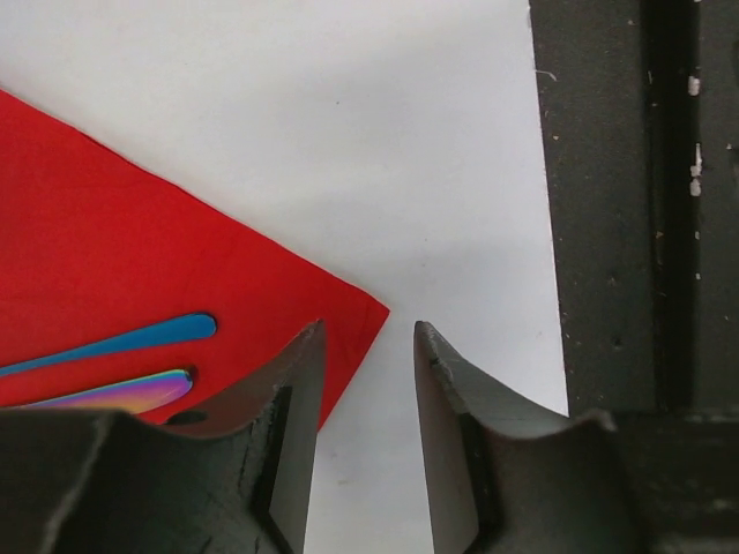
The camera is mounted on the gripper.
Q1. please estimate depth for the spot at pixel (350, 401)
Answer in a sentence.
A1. The spot at pixel (350, 401) lies at roughly 18.3 cm from the camera.

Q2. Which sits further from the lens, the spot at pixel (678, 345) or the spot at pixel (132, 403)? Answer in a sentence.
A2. In this photo, of the spot at pixel (132, 403) and the spot at pixel (678, 345), the more distant one is the spot at pixel (132, 403).

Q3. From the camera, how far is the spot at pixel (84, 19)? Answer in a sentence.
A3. The spot at pixel (84, 19) sits 15.5 cm from the camera.

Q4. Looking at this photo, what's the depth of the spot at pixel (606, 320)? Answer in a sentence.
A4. From the viewpoint of this photo, the spot at pixel (606, 320) is 15.6 cm away.

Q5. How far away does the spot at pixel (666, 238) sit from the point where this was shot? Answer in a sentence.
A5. Seen from the camera, the spot at pixel (666, 238) lies at a depth of 14.5 cm.

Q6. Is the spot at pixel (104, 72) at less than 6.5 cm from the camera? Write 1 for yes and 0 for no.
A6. 0

